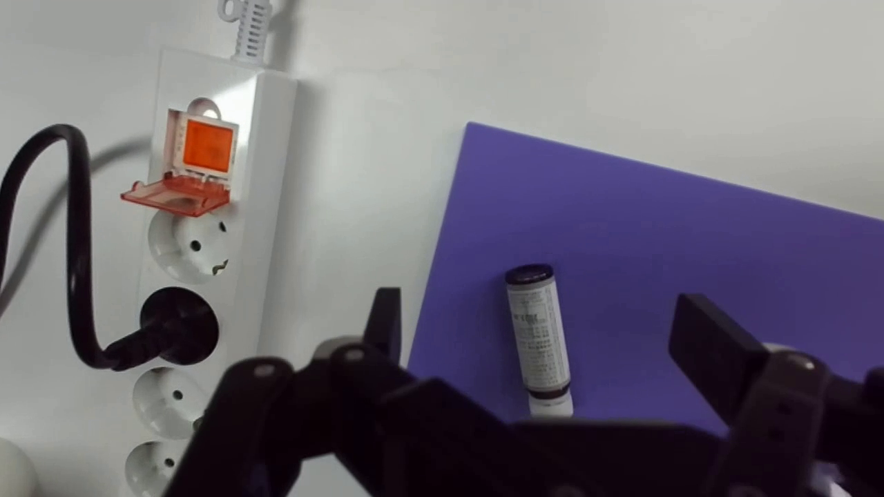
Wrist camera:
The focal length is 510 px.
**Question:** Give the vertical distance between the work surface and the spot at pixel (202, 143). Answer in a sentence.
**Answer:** Measured up from the work surface, the spot at pixel (202, 143) is at 1.5 inches.

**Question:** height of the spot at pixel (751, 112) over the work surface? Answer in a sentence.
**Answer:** The spot at pixel (751, 112) is 0.0 inches above the work surface.

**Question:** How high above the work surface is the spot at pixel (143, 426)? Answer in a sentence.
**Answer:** Relative to the work surface, the height of the spot at pixel (143, 426) is 1.4 inches.

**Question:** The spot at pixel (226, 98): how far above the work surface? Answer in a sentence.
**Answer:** Relative to the work surface, the height of the spot at pixel (226, 98) is 1.5 inches.

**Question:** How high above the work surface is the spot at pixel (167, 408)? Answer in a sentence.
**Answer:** Relative to the work surface, the height of the spot at pixel (167, 408) is 1.0 inches.

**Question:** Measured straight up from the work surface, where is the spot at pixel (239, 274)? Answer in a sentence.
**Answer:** Relative to the work surface, the height of the spot at pixel (239, 274) is 1.5 inches.

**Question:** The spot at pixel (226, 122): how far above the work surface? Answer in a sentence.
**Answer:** The spot at pixel (226, 122) is 1.5 inches above the work surface.

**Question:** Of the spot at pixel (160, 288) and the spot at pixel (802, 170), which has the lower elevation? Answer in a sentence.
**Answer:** Of the spot at pixel (160, 288) and the spot at pixel (802, 170), the spot at pixel (802, 170) is lower.

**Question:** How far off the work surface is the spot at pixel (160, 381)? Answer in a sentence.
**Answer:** The spot at pixel (160, 381) is 1.0 inches above the work surface.

